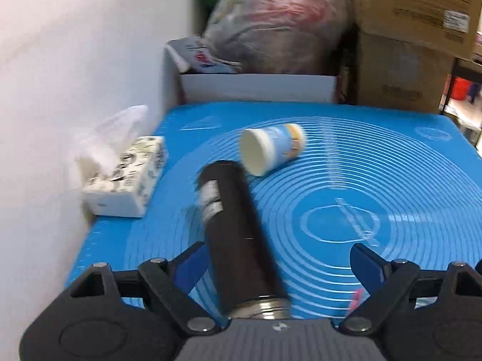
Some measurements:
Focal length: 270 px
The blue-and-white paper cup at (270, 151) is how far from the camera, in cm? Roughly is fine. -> Its depth is about 36 cm.
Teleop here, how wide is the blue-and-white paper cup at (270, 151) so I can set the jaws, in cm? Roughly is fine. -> 6 cm
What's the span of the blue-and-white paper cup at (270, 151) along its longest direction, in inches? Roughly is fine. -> Estimated 4 in.
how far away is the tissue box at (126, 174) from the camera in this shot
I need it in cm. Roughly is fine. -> Depth: 31 cm.
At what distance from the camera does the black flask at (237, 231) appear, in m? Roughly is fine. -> Roughly 0.24 m from the viewpoint.
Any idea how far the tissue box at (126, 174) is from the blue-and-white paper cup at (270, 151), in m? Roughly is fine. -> I'd say 0.20 m.
